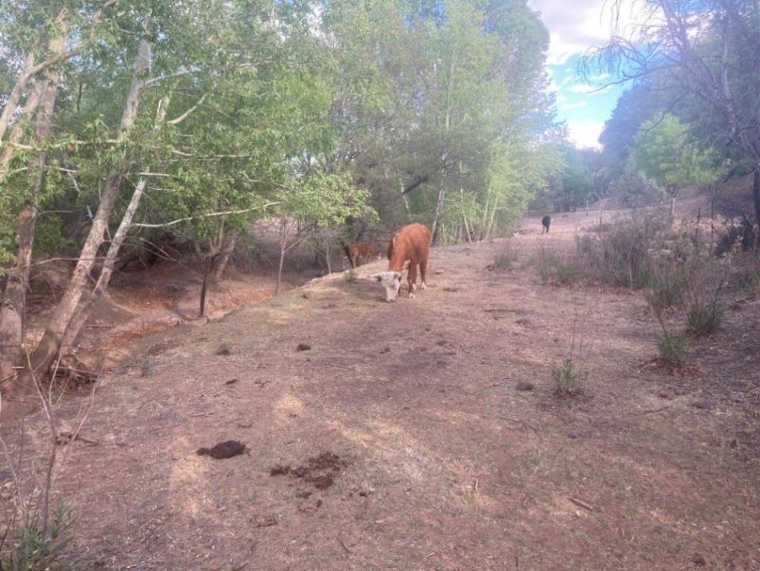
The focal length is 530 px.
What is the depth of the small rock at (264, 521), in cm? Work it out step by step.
Endpoints: (251, 522), (277, 520)
Actual size ≈ 16.1 cm
Size in the image = √((277 − 251)² + (522 − 520)²) = 26 px
Distance from the camera = focal length × actual size ÷ size in the image = 530 × 16.1 ÷ 26 = 328.2 cm
